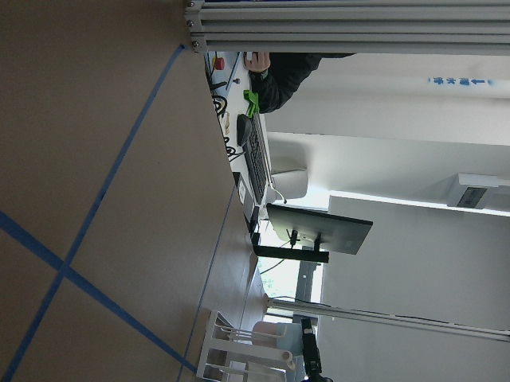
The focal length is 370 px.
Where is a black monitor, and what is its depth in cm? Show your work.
Pixel: (331, 232)
Endpoints: (271, 222), (363, 239)
Apparent span = sqrt((363 - 271)^2 + (239 - 222)^2) = 94 px
Real span ≈ 31.4 cm
Distance = focal length * real span / apparent span = 370 * 31.4 / 94 = 123.6 cm
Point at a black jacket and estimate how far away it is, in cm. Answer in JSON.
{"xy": [289, 69], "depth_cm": 140.8}
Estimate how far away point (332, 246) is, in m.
1.388
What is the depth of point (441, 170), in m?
2.512
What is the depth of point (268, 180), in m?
1.823
